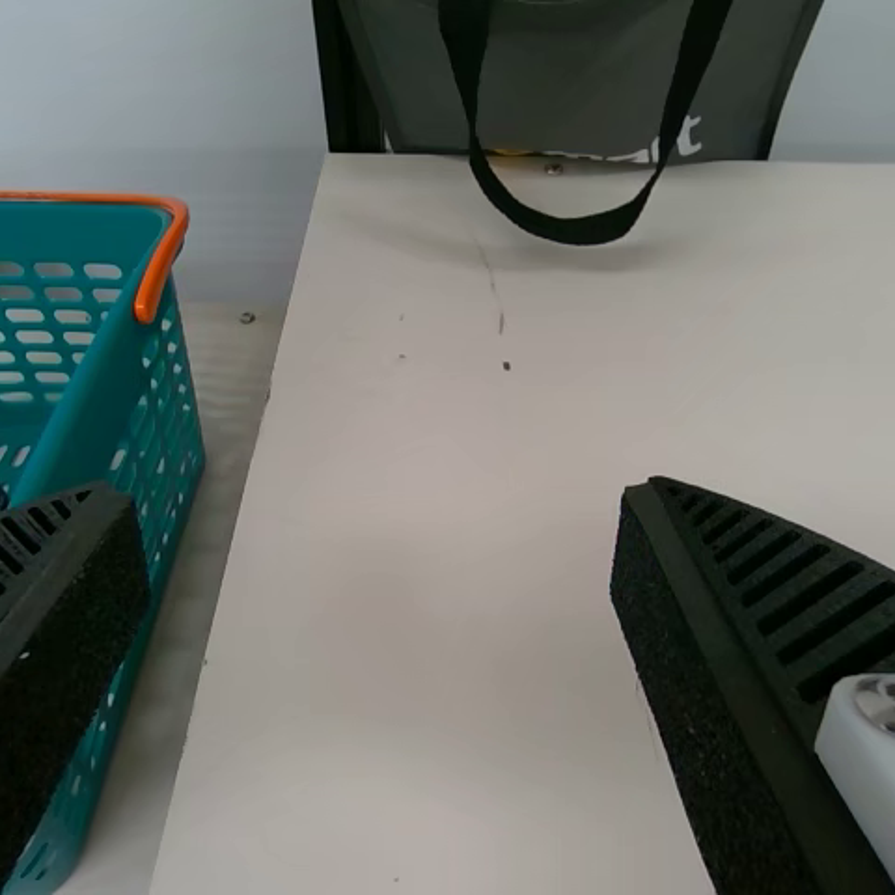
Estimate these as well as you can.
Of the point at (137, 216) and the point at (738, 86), the point at (137, 216) is lower.
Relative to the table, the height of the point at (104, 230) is 26 mm.
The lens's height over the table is 285 mm.
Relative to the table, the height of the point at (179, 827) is 0 mm.
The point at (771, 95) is 51 mm above the table.
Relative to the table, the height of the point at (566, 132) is 43 mm.
